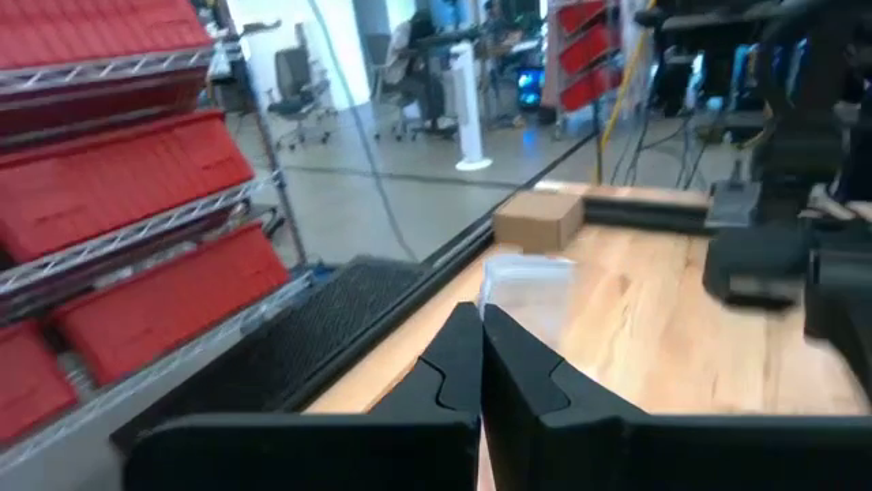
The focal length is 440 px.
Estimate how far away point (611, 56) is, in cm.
341.4
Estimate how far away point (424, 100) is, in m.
4.46
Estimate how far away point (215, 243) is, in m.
1.24
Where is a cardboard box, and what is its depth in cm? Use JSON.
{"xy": [537, 220], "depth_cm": 64.5}
